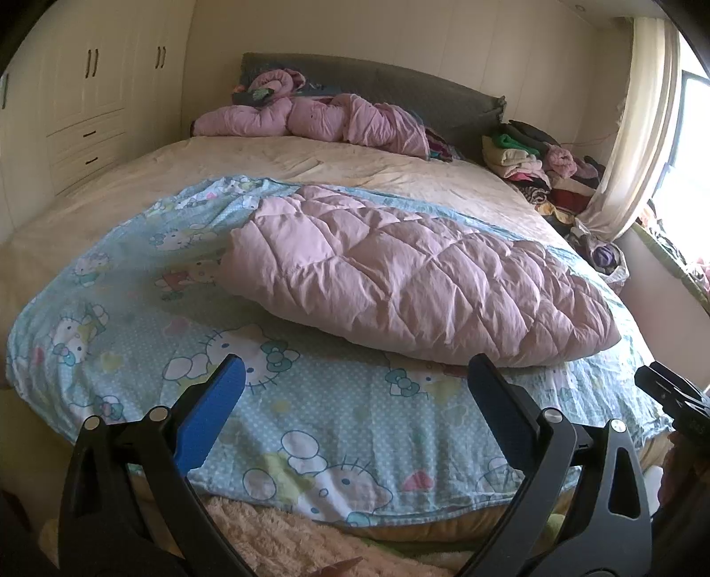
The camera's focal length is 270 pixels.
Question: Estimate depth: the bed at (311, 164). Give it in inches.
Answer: 35.7 inches

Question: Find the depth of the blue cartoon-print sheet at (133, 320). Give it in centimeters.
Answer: 25.7 centimeters

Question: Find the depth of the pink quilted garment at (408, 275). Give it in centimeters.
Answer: 26.8 centimeters

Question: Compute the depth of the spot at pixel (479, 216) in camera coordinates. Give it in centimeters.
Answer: 79.5 centimeters

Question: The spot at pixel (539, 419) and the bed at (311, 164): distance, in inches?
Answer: 38.9 inches

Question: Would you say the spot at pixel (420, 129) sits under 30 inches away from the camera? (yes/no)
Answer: no

